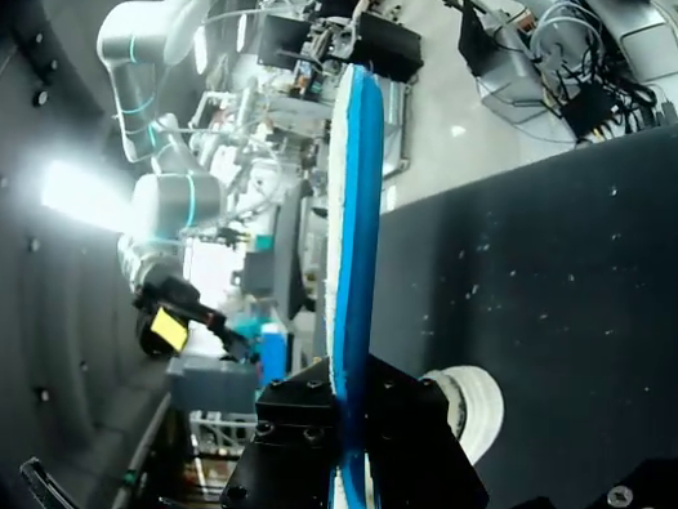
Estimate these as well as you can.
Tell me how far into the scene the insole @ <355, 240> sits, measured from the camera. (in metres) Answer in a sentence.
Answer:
The camera is separated from the insole @ <355, 240> by 0.073 m.
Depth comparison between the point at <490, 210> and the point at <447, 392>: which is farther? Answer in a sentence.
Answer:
Comparing how far the point at <490, 210> and the point at <447, 392> are from the camera, the farther is the point at <490, 210>.
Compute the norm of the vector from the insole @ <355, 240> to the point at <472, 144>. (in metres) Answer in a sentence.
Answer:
The 3D distance between the insole @ <355, 240> and the point at <472, 144> comes to 1.387 m.
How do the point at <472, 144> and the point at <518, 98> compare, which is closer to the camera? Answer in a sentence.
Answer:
The nearer to the camera, of the point at <472, 144> and the point at <518, 98>, is the point at <518, 98>.
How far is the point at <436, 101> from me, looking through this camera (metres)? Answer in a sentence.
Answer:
The point at <436, 101> is at a depth of 1.473 m.
